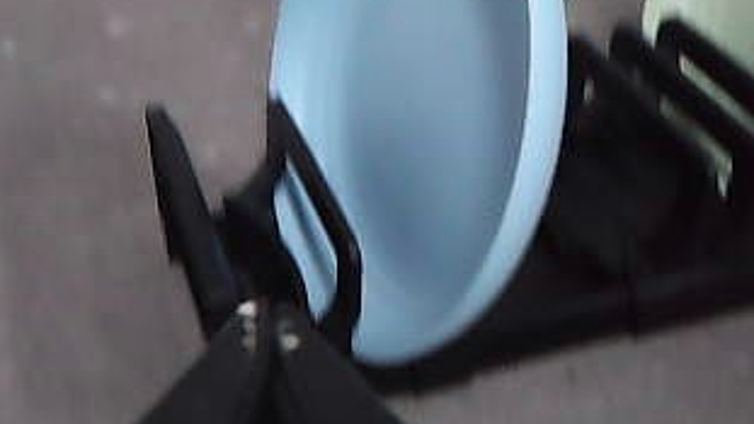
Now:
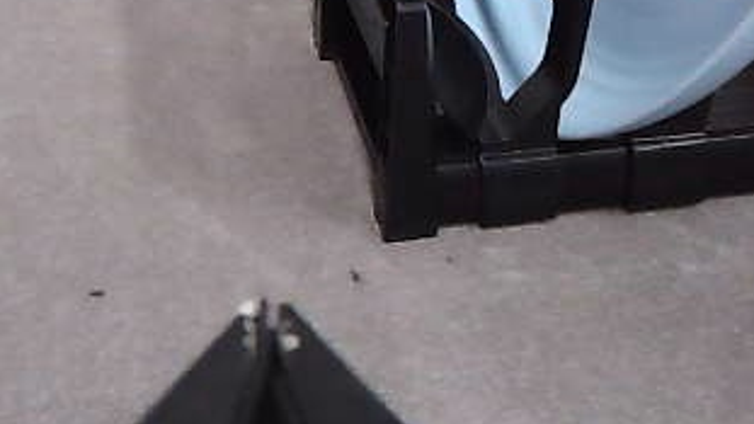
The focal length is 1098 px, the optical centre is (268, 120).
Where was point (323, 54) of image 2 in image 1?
[170, 259]
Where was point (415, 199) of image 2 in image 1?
hidden
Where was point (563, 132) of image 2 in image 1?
[357, 355]
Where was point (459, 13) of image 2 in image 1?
[279, 224]
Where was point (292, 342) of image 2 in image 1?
on the gripper
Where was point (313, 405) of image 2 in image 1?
on the gripper
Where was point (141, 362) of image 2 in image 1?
out of view
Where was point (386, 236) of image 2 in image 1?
out of view
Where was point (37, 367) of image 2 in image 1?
out of view
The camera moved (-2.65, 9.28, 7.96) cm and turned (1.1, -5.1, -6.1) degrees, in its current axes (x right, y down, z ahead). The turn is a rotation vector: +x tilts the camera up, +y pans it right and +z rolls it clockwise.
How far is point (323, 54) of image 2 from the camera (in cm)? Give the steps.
Match in image 1: (170, 259)
Lens distortion: small
Without the rotation = (170, 259) rotated by (-1.1, 5.1, 6.1) degrees = (252, 274)
Disparity in y = 274 − 54 = 220 px
Pixels from centre = 274 − 120 = 154 px
Depth = (focal length × move down − pixels from centre × move ahead) / disparity = (1098 × 9.28 − 154 × 7.96) / 220 = (10189.44 − 1225.84) / 220 = 8963.6 / 220 = 40.7 cm
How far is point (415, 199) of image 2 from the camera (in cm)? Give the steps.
Match in image 1: hidden, so can't triangulate
Depth ≈ 31.8 cm
